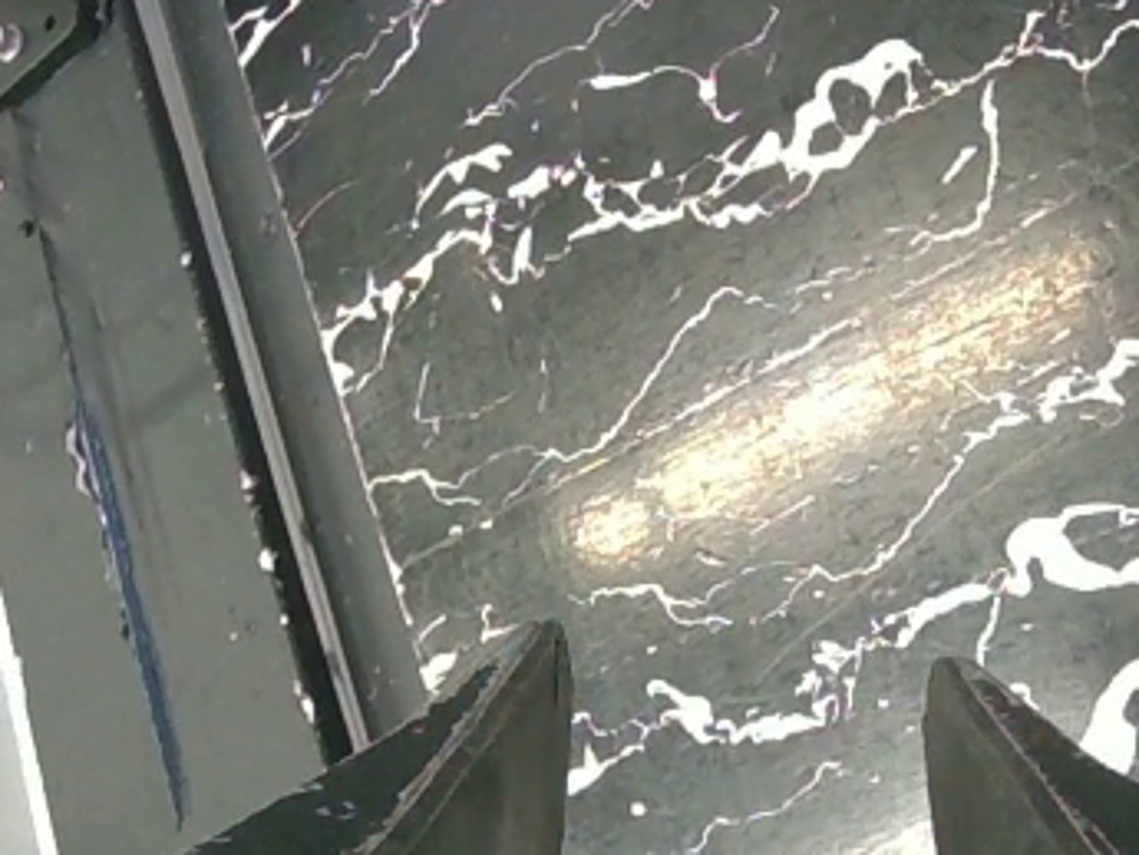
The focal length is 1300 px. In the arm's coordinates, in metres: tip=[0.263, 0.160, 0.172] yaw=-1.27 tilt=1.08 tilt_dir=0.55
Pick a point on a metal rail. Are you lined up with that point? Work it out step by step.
Metal rail: pixel (239, 272)
Going straight down, the gripper lands at: (1041, 699)
Gap right in the picture ~ -0.260 m
Gap up in the picture ~ 0.144 m
Picture right, in the arm's axes = (cos(yaw), sin(yaw)) = (cos(-1.27), sin(-1.27)) = (0.296, -0.955)
Picture up, in the arm's axes = (-sin(yaw), cos(yaw)) = (0.955, 0.296)
Move = gap right * picture right + gap up * picture up = -0.260 * (0.296, -0.955) + 0.144 * (0.955, 0.296) = (0.061, 0.291) m
Goal = tip + move = (0.263, 0.160) + (0.061, 0.291) = (0.324, 0.451) m
Distance to move = sqrt(0.061**2 + 0.291**2) = 0.297 m
Lined up (within 0.02 m)? 0.297 >= 0.02, so no
